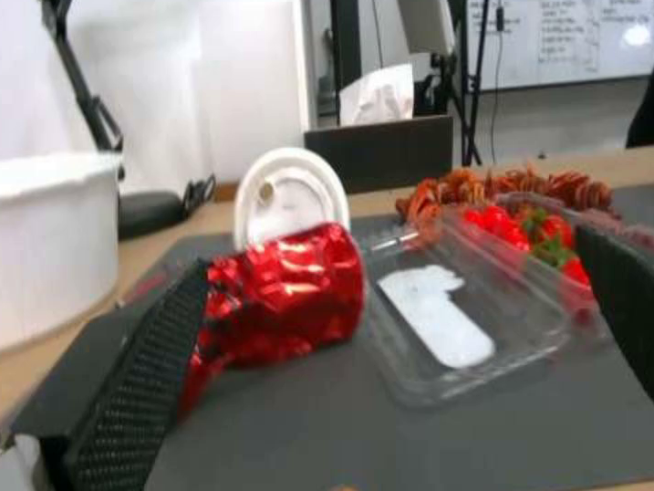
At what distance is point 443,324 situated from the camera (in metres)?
0.28

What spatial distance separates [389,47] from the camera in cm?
240.8

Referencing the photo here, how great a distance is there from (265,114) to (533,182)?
16.43 inches

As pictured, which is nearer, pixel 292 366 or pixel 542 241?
pixel 292 366

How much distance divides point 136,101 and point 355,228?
462 millimetres

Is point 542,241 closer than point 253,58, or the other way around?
point 542,241

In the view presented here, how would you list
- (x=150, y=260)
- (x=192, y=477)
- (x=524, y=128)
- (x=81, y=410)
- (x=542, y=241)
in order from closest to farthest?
1. (x=81, y=410)
2. (x=192, y=477)
3. (x=542, y=241)
4. (x=150, y=260)
5. (x=524, y=128)

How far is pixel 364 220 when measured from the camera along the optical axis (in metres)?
0.53

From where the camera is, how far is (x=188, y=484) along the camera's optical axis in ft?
0.64

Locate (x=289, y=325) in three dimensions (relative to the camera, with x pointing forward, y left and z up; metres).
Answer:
(0.249, 0.020, -0.033)

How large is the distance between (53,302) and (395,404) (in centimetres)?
27.4

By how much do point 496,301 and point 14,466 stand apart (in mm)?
273

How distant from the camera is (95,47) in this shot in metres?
0.74

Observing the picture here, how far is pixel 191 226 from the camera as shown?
602 mm

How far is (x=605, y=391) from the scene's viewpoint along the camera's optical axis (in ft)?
0.68

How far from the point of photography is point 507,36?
7.797 feet

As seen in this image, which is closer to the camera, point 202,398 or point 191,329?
point 191,329

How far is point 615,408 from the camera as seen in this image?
19.6 centimetres

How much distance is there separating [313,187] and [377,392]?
13.8 centimetres

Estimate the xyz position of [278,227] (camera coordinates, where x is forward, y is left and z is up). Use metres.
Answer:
(0.325, 0.035, 0.010)

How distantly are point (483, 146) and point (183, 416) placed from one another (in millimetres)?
2701

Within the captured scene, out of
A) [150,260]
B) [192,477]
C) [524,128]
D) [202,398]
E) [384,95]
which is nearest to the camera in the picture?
[192,477]

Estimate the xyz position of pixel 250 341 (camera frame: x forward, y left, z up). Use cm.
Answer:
(24.5, 4.1, -3.9)
